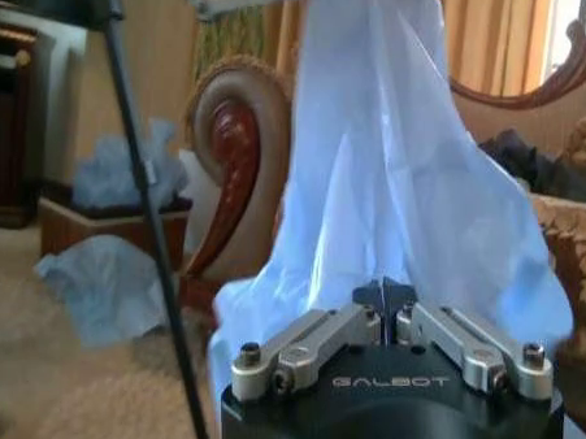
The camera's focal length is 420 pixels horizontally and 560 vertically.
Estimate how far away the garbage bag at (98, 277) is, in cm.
114.9
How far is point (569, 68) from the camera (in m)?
1.75
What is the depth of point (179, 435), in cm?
86.5
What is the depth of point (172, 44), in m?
2.68
